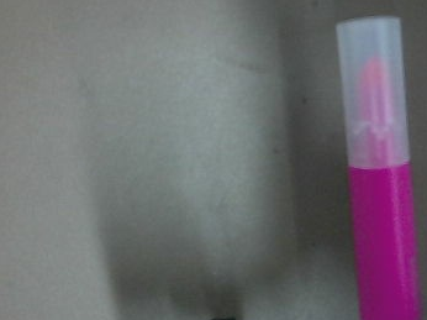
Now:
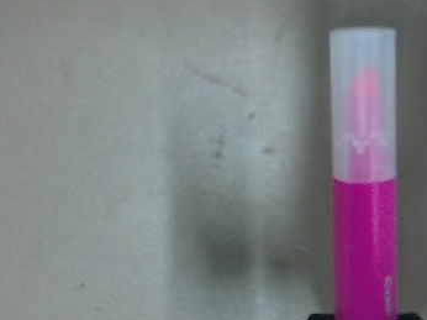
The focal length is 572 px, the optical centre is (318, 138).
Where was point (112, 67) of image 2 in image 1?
[138, 77]
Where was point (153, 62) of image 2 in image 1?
[182, 62]
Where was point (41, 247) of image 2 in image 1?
[102, 293]
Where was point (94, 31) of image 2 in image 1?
[109, 41]
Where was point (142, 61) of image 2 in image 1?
[169, 63]
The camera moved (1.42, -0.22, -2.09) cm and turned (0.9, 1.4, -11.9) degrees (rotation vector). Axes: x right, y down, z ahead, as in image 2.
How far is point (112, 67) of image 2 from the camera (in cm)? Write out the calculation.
Match in image 1: (138, 77)
Lens distortion: small
Without the rotation = (138, 77) rotated by (-0.9, -1.4, 11.9) degrees = (139, 48)
Disparity in x = 139 - 112 = 27 px
Pixels from centre = 139 - 318 = -179 px
Depth = (focal length * move right - pixels from centre * move ahead) / disparity = (572 * 1.42 - (-179) * (-2.09)) / 27 = (812.24 - 374.11) / 27 = 438.13 / 27 = 16.2 cm
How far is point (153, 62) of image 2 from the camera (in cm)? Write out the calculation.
Match in image 1: (182, 62)
Lens distortion: small
Without the rotation = (182, 62) rotated by (-0.9, -1.4, 11.9) degrees = (185, 43)
Disparity in x = 185 - 153 = 32 px
Pixels from centre = 185 - 318 = -133 px
Depth = (focal length * move right - pixels from centre * move ahead) / disparity = (572 * 1.42 - (-133) * (-2.09)) / 32 = (812.24 - 277.97) / 32 = 534.27 / 32 = 16.7 cm
